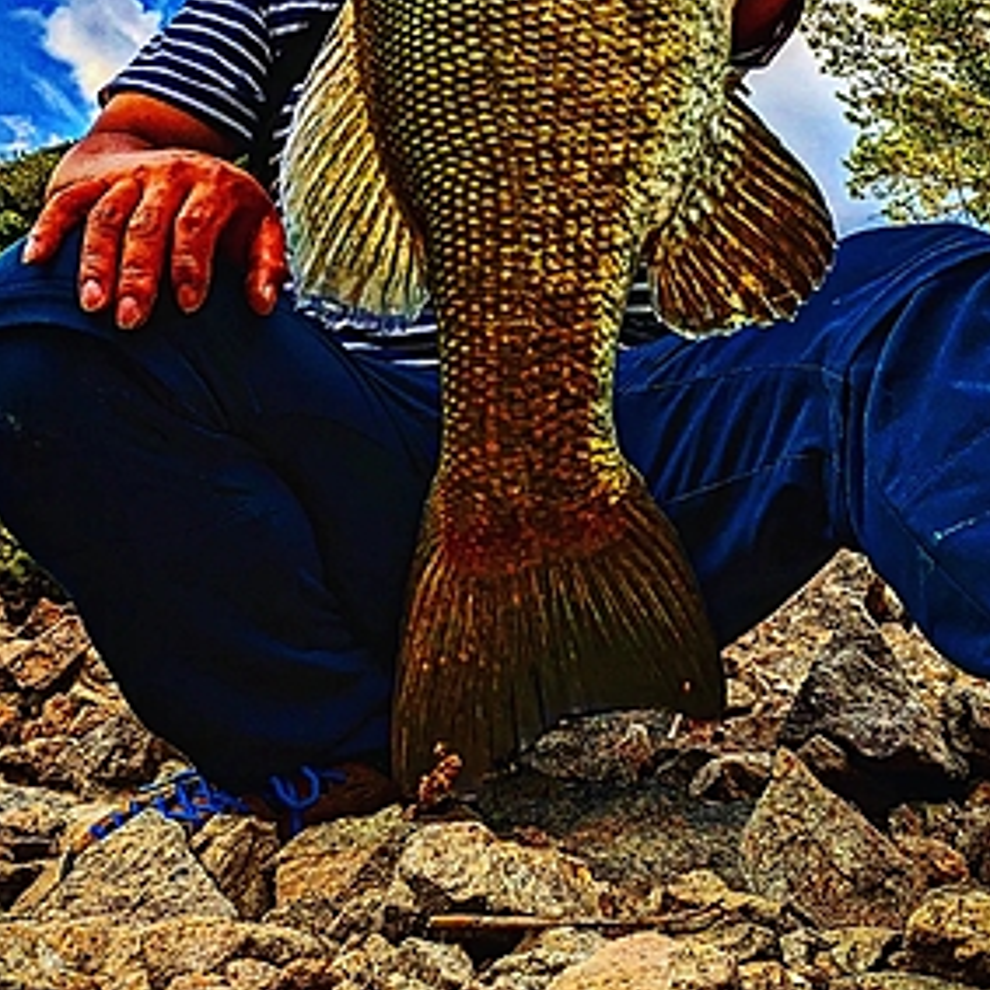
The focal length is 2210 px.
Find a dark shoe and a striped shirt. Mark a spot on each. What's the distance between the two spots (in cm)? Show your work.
Dark shoe: pixel (271, 802), depth ≈ 157.5 cm
Striped shirt: pixel (264, 57), depth ≈ 167.2 cm
Difference across the image ≈ 54.3 cm
Depth difference = 167.2 − 157.5 = 9.7 cm
Total distance = √(difference across the image² + depth difference²) = √(54.3² + 9.7²) = 55.2 cm
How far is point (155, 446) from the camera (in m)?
1.465
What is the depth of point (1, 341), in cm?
143.0
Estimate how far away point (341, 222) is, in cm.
108.3
